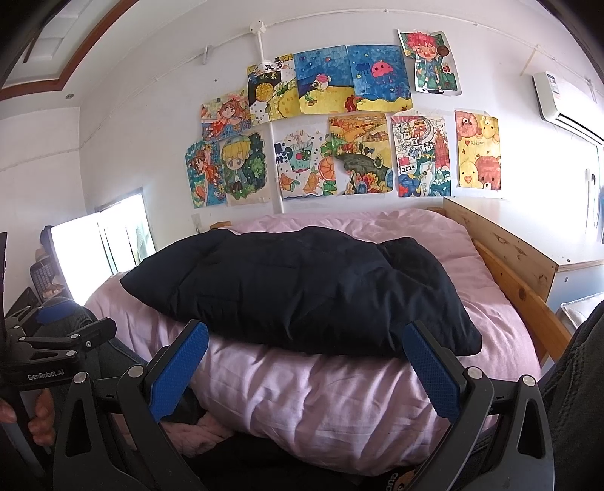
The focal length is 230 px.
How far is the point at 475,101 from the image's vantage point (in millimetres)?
667

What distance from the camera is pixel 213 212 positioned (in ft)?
4.04

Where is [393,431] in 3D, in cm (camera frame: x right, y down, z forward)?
(10.5, 20.9, 20.3)

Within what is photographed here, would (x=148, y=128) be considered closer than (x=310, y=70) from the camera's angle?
No

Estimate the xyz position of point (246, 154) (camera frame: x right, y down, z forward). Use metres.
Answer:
(-0.282, -0.486, 1.051)

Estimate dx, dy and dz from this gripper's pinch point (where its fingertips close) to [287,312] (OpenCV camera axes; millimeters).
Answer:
(-20, 28, 127)

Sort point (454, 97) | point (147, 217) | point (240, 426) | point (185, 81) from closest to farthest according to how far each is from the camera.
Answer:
point (240, 426) → point (454, 97) → point (185, 81) → point (147, 217)

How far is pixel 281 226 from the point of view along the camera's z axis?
0.90 metres

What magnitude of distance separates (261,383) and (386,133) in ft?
3.24

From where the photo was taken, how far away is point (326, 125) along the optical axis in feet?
2.99

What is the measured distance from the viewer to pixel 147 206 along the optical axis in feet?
4.46

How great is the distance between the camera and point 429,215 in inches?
28.82

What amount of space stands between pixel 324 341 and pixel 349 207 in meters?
0.87

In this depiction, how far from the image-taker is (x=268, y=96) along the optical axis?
2.925ft

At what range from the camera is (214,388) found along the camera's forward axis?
0.900 feet

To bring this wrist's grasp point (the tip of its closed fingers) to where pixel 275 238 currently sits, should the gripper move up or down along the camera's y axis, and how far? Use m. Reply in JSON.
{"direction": "up", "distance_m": 0.062}

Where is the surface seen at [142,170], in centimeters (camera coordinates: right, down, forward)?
(-110.5, -57.3, 125.0)

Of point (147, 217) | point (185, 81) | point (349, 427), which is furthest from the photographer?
point (147, 217)

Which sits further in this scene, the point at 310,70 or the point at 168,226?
the point at 168,226

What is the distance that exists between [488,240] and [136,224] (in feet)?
6.72

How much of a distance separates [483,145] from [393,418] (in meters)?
1.11

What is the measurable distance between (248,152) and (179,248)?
804 mm

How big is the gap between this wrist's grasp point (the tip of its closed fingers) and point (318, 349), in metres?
0.15

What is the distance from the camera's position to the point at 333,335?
0.24 m

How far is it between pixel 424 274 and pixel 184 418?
441mm

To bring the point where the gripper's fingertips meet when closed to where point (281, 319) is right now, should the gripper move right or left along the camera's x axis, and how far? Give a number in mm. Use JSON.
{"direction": "left", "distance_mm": 26}

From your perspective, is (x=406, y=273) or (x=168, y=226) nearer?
(x=406, y=273)
